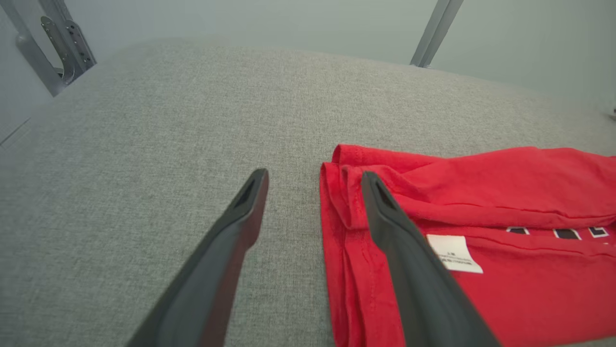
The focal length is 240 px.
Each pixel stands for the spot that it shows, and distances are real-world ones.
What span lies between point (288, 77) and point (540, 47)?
80.3 cm

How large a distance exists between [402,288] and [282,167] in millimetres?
137

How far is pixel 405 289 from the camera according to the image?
63 mm

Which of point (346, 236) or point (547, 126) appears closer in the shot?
point (346, 236)

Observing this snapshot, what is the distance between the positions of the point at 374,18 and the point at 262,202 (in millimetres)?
655

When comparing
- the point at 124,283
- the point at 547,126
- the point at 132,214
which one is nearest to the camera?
the point at 124,283

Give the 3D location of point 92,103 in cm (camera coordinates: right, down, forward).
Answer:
(-21.3, -6.1, 22.5)

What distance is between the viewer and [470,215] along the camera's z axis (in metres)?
0.160

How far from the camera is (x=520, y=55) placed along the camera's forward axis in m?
0.651

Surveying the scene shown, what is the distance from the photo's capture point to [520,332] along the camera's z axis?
5.16 inches

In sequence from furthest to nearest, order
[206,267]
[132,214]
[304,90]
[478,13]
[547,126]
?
[478,13] → [547,126] → [304,90] → [132,214] → [206,267]

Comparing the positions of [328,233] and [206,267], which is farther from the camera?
[328,233]

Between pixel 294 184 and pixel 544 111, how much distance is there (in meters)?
0.387

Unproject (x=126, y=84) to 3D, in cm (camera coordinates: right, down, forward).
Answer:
(-19.5, -8.8, 24.8)

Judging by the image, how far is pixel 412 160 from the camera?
182 millimetres

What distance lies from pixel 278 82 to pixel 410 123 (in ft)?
0.500

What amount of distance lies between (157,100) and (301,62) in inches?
7.01

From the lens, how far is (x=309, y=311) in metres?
0.133

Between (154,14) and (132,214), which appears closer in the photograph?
(132,214)

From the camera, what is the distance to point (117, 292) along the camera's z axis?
12.7 cm

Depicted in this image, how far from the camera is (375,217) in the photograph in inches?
3.29

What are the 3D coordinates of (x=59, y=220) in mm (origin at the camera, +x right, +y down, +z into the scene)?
(-164, 37, 147)

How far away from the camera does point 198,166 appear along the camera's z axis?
0.602 feet
